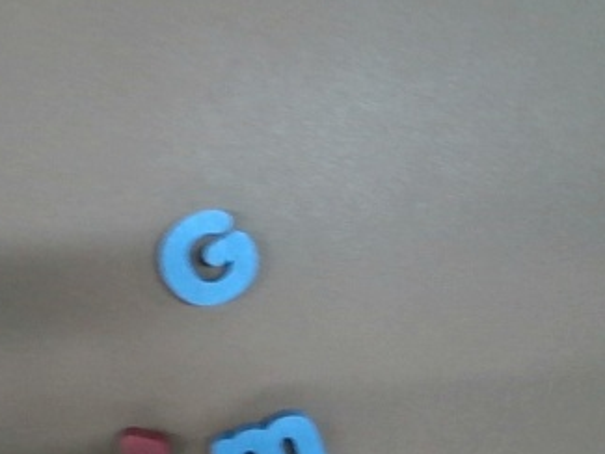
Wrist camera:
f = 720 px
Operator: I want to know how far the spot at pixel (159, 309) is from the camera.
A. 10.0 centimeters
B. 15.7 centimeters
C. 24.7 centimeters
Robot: C
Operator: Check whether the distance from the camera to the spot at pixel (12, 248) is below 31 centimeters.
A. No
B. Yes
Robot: B
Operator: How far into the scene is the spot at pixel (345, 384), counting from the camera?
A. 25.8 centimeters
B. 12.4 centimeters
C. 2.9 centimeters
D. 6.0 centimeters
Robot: A
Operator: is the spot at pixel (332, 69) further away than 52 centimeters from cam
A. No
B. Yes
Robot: A
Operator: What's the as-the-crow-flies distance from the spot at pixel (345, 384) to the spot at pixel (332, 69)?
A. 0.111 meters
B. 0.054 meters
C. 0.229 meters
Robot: A
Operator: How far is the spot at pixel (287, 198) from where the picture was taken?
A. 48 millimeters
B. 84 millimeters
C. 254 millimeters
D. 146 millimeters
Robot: C
